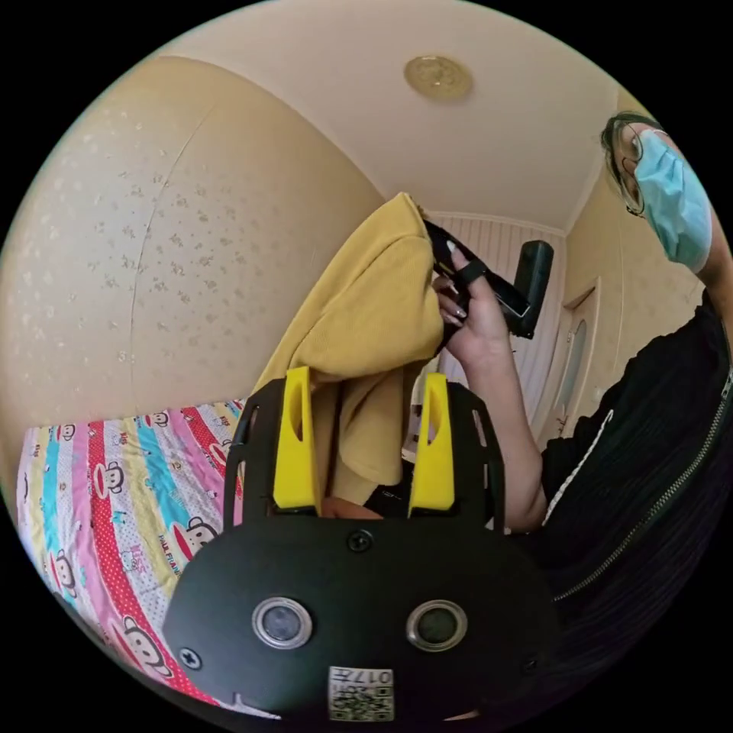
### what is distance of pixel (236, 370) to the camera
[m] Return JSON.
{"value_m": 1.93}

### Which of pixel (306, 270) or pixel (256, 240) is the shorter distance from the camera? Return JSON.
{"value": "pixel (256, 240)"}

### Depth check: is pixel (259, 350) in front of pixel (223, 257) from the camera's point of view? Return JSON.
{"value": false}

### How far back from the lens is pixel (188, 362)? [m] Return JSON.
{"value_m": 1.49}

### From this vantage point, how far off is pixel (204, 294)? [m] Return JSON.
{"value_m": 1.45}

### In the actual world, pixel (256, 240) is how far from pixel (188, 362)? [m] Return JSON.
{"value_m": 1.29}

